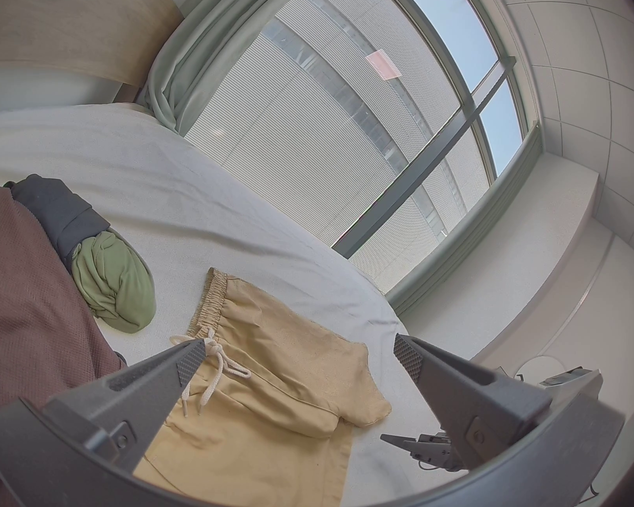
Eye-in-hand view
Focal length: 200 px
- Determine whether pixel 371,366 is positioned at a distance of less than 1000 millimeters from the camera.
- yes
- Determine whether pixel 152,400 is positioned at a distance of less than 20 millimeters from the camera.
- no
- Determine whether pixel 350,278 is positioned at a distance of less than 910 millimeters from the camera.
- no
